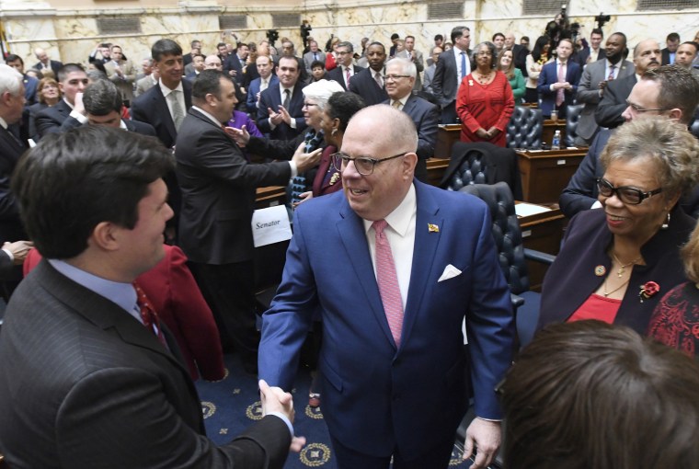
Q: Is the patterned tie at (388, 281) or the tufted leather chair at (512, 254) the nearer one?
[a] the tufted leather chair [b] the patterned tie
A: [b] the patterned tie
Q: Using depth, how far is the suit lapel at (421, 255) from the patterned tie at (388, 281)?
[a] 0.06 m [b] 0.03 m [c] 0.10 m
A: [c] 0.10 m
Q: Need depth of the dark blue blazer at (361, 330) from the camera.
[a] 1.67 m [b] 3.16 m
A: [a] 1.67 m
